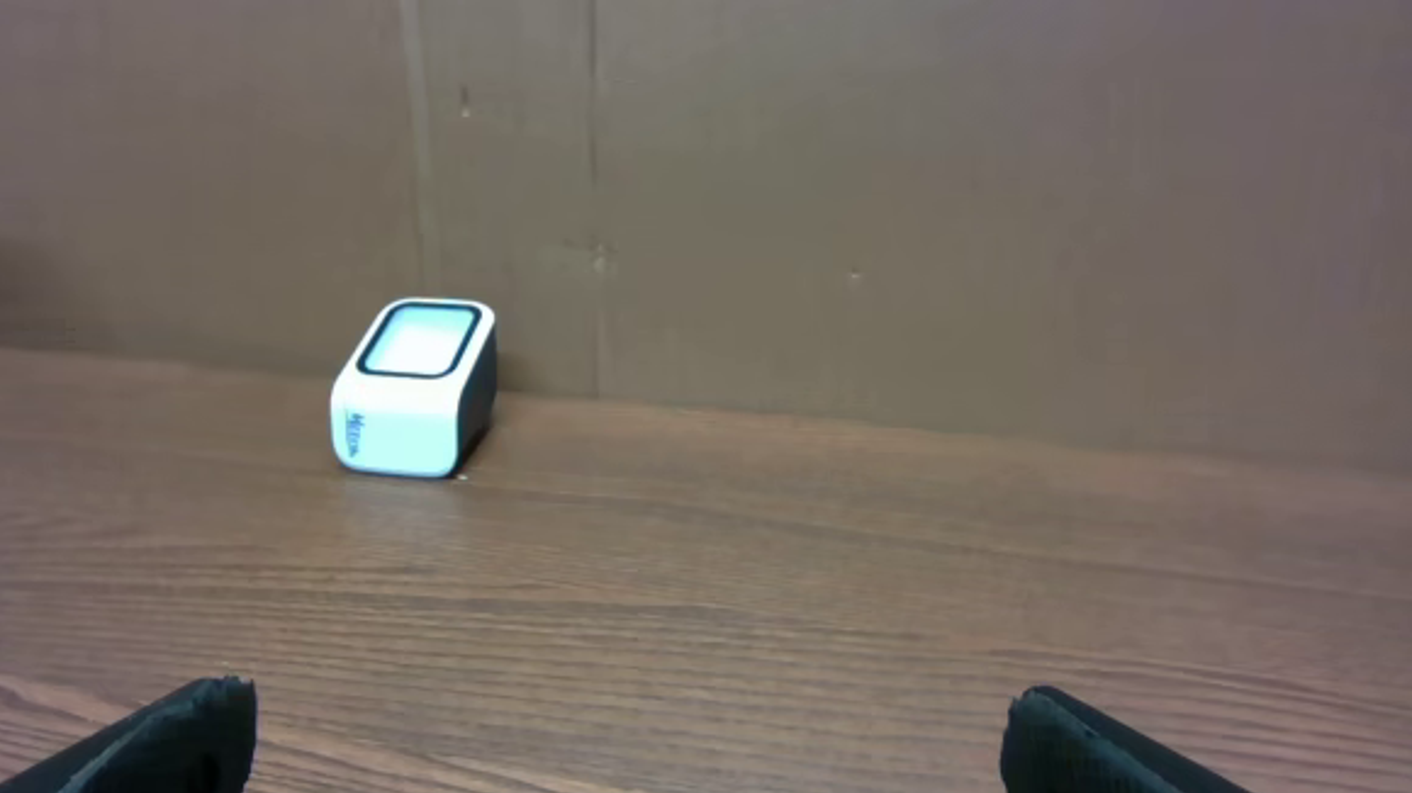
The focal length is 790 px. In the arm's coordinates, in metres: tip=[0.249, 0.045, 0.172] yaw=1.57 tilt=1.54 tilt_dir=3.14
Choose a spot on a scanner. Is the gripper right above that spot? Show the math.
Scanner: at (412, 390)
Going straight down, the gripper lands: below the image
Gap right in the image ≈ -0.143 m
Gap up in the image ≈ 0.401 m
Image right, in the arm's axes = (cos(yaw), sin(yaw)) = (cos(1.57), sin(1.57)) = (0.001, 1.000)
Image up, in the arm's axes = (-sin(yaw), cos(yaw)) = (-1.000, 0.001)
Move = gap right × image right + gap up × image up = -0.143 × (0.001, 1.000) + 0.401 × (-1.000, 0.001) = (-0.401, -0.143) m
New position = tip + move = (0.249, 0.045) + (-0.401, -0.143) = (-0.152, -0.098) m
Length of the move = √((-0.401)² + (-0.143)²) = 0.426 m
Lined up (within 0.02 m)? 0.426 ≥ 0.02, so no
